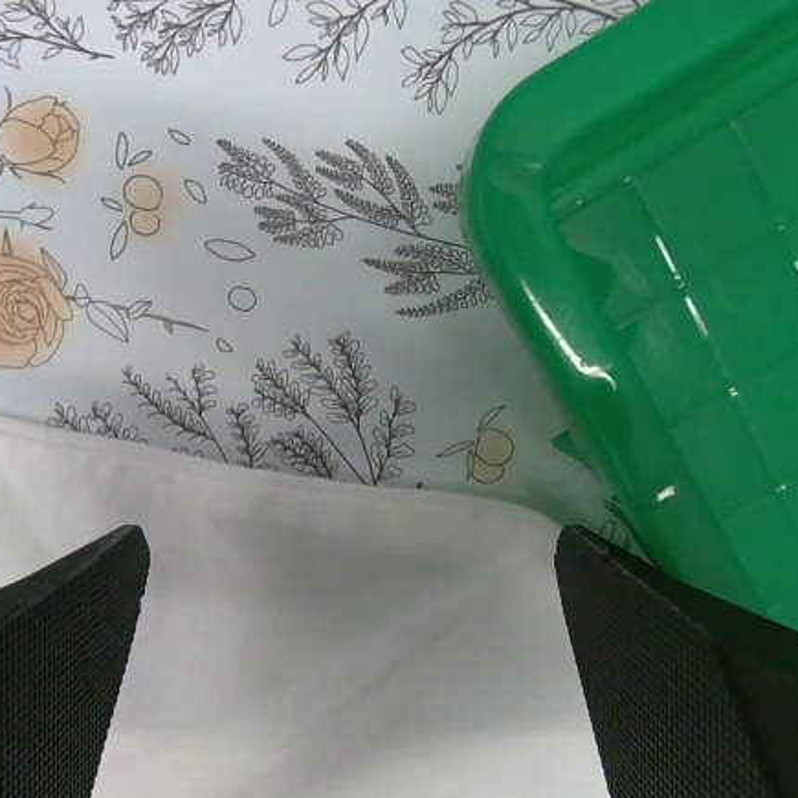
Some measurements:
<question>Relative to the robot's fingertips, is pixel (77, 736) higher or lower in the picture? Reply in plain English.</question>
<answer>In the picture, pixel (77, 736) appears lower than the robot's fingertips.</answer>
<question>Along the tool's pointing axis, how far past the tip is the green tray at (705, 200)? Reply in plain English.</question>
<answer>The forward offset of the green tray at (705, 200) from the gripper's fingertips along the gripper's axis is 6.9 cm.</answer>
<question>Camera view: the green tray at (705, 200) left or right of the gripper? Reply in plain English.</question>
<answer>The green tray at (705, 200) is positioned to the gripper's right.</answer>
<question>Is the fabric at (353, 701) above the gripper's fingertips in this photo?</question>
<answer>No.</answer>
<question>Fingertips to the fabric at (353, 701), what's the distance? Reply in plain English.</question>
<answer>Measured at the fingertips, my distance to the fabric at (353, 701) is 6.0 cm.</answer>
